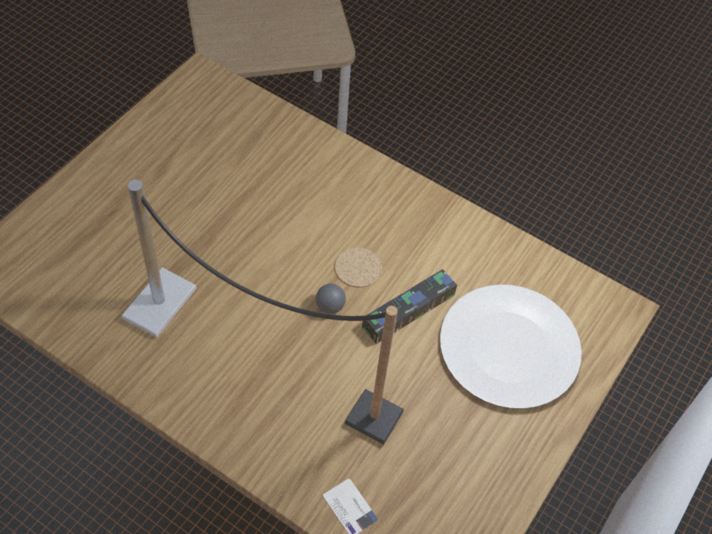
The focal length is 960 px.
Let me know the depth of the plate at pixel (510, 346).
Roughly 1.78 metres from the viewpoint.
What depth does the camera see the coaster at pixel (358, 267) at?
Close to 1.86 metres.
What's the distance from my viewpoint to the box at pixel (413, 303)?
Somewhere near 1.78 metres.
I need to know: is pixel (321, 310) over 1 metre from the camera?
yes
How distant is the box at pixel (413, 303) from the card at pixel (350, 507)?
Around 0.40 metres.
